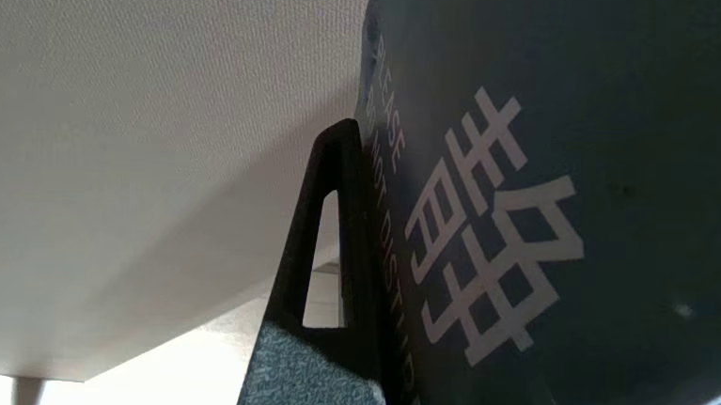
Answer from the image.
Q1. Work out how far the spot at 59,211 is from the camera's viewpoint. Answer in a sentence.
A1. The estimated depth of the spot at 59,211 from the camera is 32.0 cm.

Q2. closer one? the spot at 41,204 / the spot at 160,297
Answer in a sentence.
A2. Of the spot at 160,297 and the spot at 41,204, the one nearer the lens is the spot at 41,204.

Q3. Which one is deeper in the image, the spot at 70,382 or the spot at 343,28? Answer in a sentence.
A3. Ranking the spot at 343,28 and the spot at 70,382 by depth, the farther comes out as the spot at 70,382.

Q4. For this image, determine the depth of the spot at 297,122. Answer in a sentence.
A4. Along the camera's viewing axis, the spot at 297,122 is 25.1 cm out.

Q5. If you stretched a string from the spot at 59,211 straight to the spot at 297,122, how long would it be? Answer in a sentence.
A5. The 3D distance between the spot at 59,211 and the spot at 297,122 comes to 15.7 cm.

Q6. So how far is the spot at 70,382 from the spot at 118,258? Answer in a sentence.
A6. The Euclidean distance from the spot at 70,382 to the spot at 118,258 measures 58.3 cm.

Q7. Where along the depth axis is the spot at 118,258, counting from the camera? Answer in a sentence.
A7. The picture puts the spot at 118,258 at a depth of 38.6 cm.

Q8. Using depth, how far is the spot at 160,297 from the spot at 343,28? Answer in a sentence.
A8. The actual distance between the spot at 160,297 and the spot at 343,28 is close to 33.1 cm.

